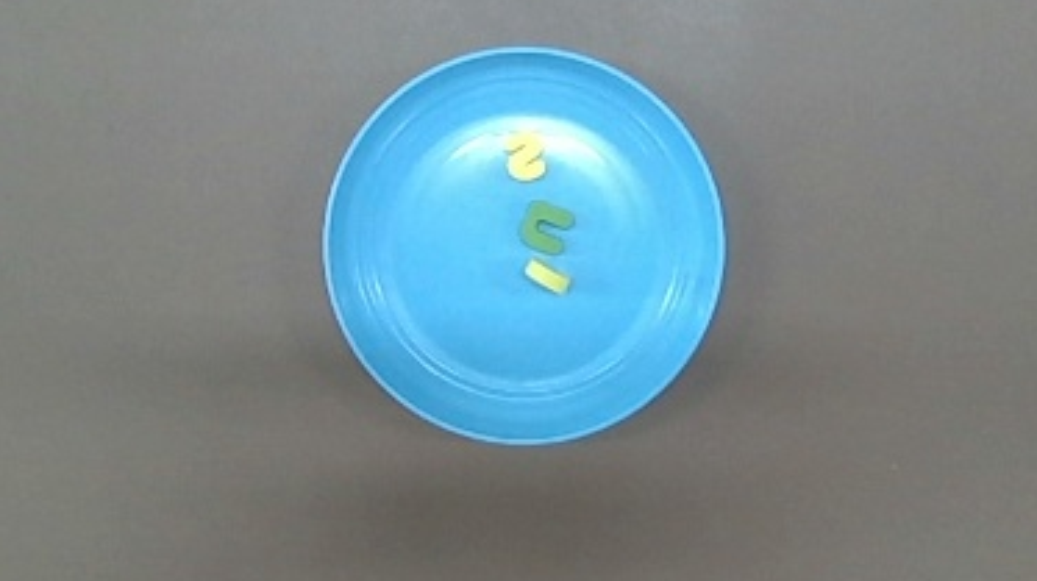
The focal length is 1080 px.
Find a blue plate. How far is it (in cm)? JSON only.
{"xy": [521, 243], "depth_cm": 54.6}
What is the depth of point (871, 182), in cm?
55.2
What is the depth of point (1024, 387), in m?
0.571
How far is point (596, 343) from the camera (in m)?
0.554
